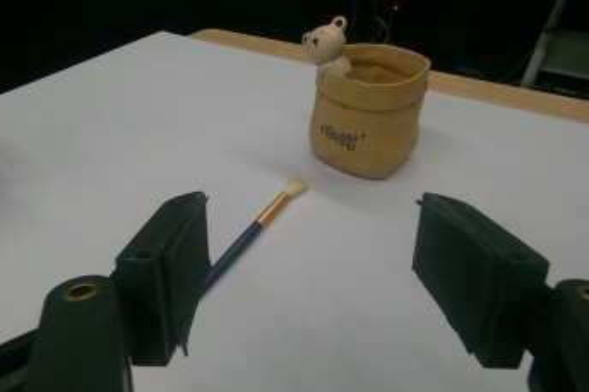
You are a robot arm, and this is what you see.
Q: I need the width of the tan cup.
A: 73 millimeters.
